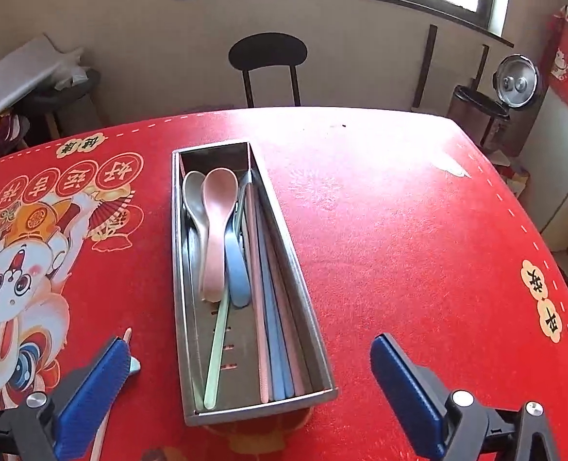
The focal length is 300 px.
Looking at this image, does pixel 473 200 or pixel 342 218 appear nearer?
pixel 342 218

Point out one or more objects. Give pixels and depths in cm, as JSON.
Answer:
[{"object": "red printed tablecloth", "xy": [420, 244], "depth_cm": 30.4}, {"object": "pink spoon", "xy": [219, 220], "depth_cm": 27.8}, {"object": "black chair", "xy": [267, 60], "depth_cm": 81.2}, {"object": "blue spoon", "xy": [238, 269], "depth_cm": 24.9}, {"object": "grey spoon", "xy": [193, 201], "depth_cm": 30.2}, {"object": "steel utensil tray", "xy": [260, 409], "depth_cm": 15.8}]

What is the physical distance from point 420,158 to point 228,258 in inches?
13.00

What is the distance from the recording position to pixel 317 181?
359mm

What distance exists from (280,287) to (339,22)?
1133mm

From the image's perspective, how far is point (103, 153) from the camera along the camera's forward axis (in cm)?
39.4

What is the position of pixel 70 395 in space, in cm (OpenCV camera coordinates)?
(-6.0, 4.7, 5.9)

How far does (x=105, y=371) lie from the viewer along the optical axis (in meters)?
0.079

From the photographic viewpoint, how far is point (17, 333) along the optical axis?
0.657 ft

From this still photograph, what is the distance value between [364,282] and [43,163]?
0.526 meters

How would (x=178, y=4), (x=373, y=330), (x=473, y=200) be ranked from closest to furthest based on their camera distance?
(x=373, y=330) < (x=473, y=200) < (x=178, y=4)

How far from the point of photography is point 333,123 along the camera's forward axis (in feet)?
1.501

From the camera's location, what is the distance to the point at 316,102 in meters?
1.225

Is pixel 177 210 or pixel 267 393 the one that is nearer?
pixel 267 393

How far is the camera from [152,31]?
0.856 m

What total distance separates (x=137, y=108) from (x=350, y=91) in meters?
0.920

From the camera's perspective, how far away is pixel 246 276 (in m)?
0.249

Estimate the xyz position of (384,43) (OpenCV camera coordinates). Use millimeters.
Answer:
(443, -784, 1027)
